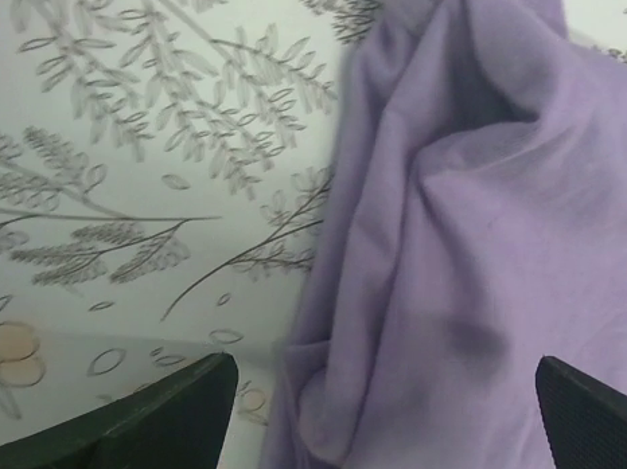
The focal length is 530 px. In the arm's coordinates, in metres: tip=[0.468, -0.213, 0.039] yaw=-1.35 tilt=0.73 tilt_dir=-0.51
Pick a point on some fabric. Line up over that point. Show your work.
Fabric: pixel (533, 203)
Going straight down, the gripper lands at: (378, 363)
Gap right in the image ≈ 0.048 m
Gap up in the image ≈ 0.042 m
Image right, in the arm's axes = (cos(yaw), sin(yaw)) = (cos(-1.35), sin(-1.35)) = (0.219, -0.976)
Image up, in the arm's axes = (-sin(yaw), cos(yaw)) = (0.976, 0.219)
Move = gap right × image right + gap up × image up = 0.048 × (0.219, -0.976) + 0.042 × (0.976, 0.219) = (0.052, -0.038) m
New position = tip + move = (0.468, -0.213) + (0.052, -0.038) = (0.520, -0.251) m
Length of the move = √(0.052² + (-0.038)²) = 0.064 m
Lined up to begin with (within 0.02 m)? 0.064 ≥ 0.02, so no
